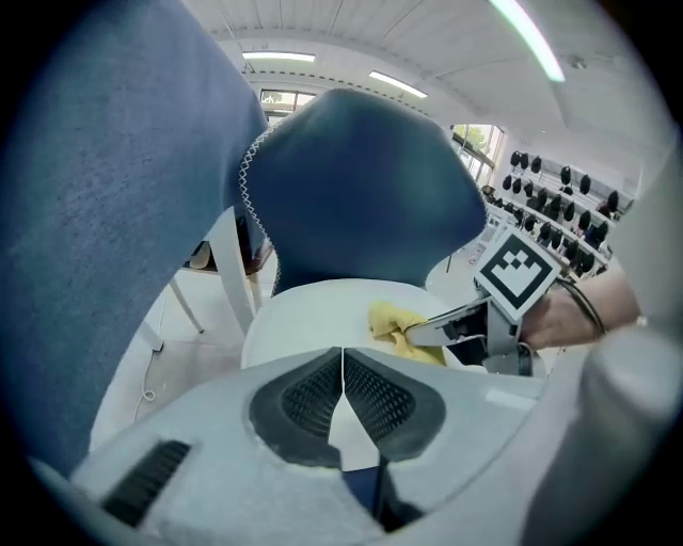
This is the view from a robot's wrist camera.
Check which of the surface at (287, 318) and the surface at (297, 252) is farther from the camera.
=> surface at (297, 252)
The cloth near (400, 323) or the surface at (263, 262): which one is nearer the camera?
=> cloth near (400, 323)
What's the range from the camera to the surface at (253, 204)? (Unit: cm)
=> 21.2
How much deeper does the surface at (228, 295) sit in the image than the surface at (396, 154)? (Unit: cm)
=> 9.1
